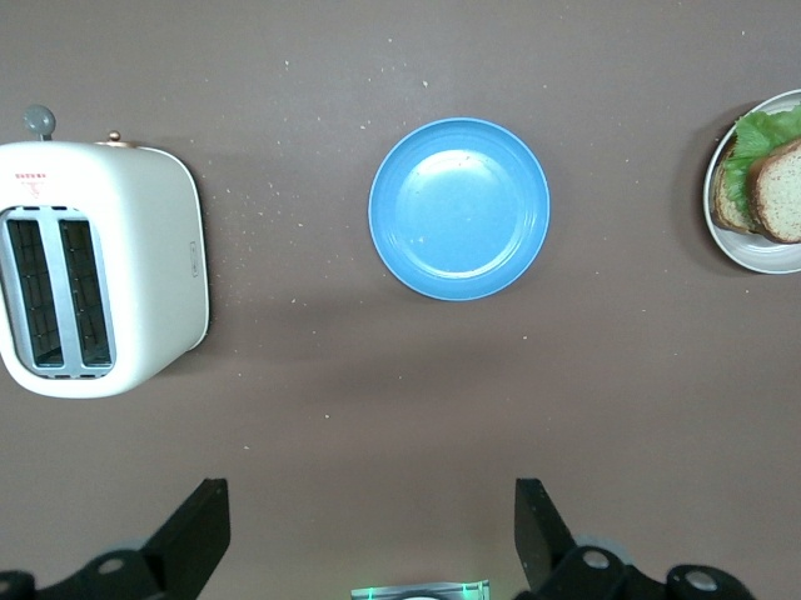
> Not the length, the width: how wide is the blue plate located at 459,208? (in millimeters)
Probably around 200 mm.
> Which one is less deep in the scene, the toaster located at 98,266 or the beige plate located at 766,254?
Pretty sure it's the toaster.
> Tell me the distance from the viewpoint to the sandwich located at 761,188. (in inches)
Depth: 19.5 in.
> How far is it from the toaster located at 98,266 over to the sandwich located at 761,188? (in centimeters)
Roughly 63.7 cm in a straight line.
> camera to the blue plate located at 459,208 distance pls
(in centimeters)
Somewhere near 54.8 cm.
